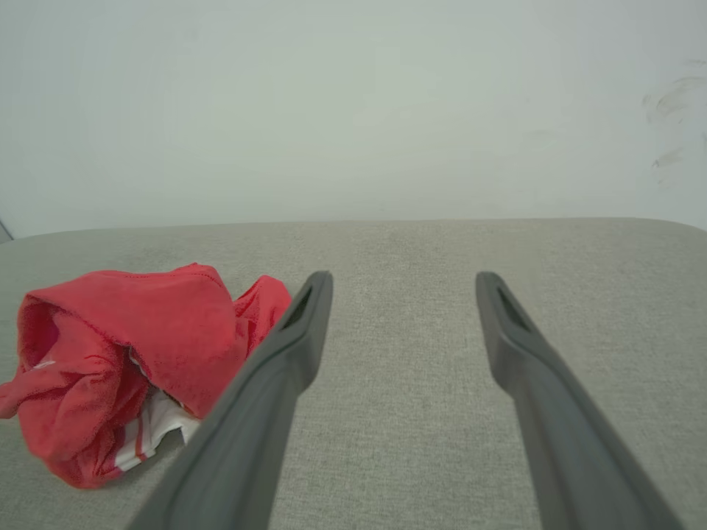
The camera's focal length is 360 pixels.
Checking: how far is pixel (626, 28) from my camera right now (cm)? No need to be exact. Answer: roughly 44 centimeters
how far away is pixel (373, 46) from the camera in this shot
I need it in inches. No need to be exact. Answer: roughly 21 inches
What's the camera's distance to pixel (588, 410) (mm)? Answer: roughly 60 millimeters
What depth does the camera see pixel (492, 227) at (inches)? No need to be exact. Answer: roughly 17 inches
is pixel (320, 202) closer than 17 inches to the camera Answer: nope
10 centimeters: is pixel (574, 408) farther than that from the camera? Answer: nope
